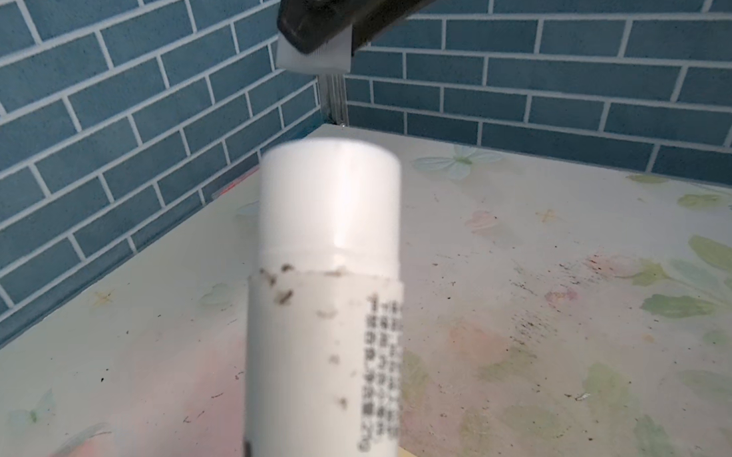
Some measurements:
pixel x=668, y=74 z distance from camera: 58.8cm.
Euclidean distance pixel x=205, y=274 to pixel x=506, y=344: 31.8cm.
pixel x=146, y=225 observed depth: 57.8cm.
